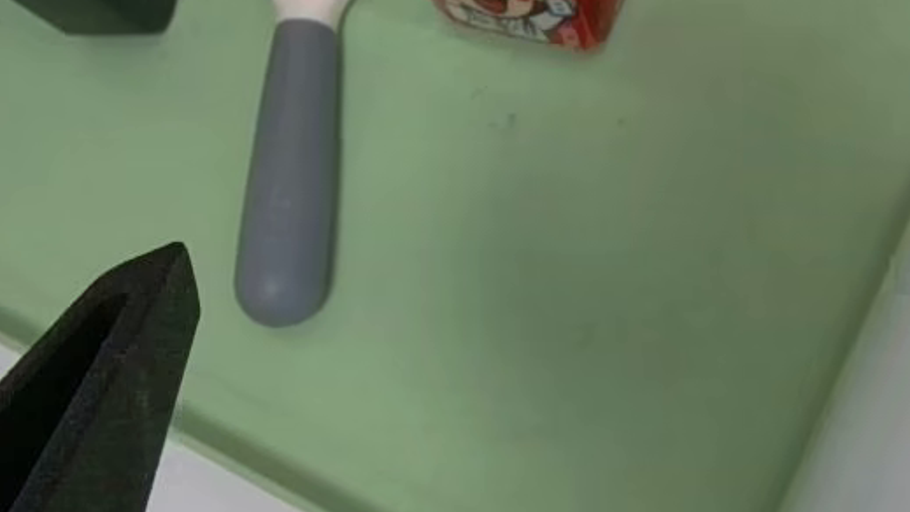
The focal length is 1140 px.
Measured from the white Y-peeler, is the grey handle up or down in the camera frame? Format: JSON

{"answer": "up"}

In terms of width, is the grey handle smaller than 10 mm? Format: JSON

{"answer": false}

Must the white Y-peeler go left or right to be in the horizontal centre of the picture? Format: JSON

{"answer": "right"}

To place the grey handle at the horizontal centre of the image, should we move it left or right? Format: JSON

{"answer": "right"}

